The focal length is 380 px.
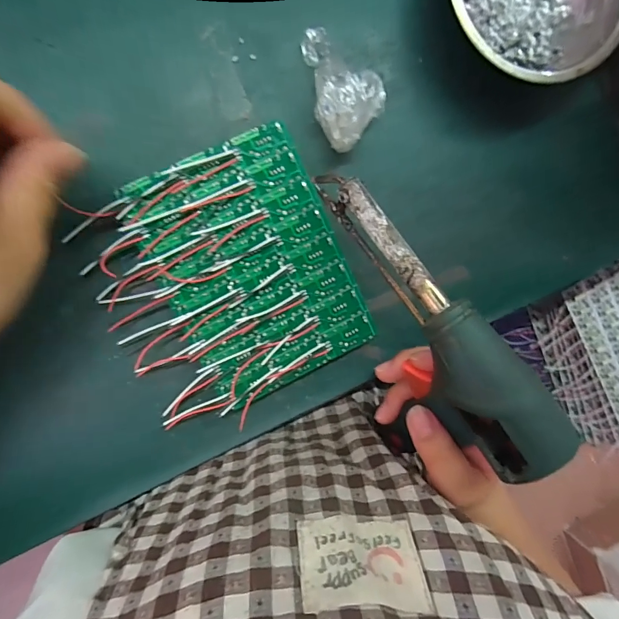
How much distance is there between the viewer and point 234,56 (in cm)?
23.9

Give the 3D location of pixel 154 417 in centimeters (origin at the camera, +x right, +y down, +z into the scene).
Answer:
(-10.4, 7.2, 25.4)

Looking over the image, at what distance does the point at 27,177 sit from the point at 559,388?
76.8cm

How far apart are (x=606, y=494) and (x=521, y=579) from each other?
196.1 centimetres

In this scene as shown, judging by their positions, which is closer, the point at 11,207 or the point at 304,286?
the point at 11,207

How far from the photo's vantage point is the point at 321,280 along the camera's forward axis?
9.82 inches

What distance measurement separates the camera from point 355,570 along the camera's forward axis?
0.551ft

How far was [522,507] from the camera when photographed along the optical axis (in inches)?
73.07

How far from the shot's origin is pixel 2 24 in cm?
21.6

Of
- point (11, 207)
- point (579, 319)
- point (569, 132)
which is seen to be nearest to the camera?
point (11, 207)

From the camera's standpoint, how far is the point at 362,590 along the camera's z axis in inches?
6.38

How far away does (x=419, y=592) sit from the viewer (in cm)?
17.2

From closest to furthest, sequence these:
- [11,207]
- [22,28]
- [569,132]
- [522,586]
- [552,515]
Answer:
[11,207], [522,586], [22,28], [569,132], [552,515]

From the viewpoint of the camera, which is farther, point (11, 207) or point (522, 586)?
point (522, 586)

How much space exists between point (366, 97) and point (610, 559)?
5.409ft

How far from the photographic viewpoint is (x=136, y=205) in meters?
0.225

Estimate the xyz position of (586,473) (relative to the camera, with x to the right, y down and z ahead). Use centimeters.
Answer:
(122.5, 72.7, 168.2)

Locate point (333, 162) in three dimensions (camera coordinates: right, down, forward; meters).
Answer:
(0.016, -0.101, 0.260)

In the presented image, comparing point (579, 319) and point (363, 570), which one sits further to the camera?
point (579, 319)

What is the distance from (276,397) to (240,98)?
0.650 ft

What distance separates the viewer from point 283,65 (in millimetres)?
244

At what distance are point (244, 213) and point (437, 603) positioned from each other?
0.224 m

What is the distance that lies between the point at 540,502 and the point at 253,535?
83.75 inches
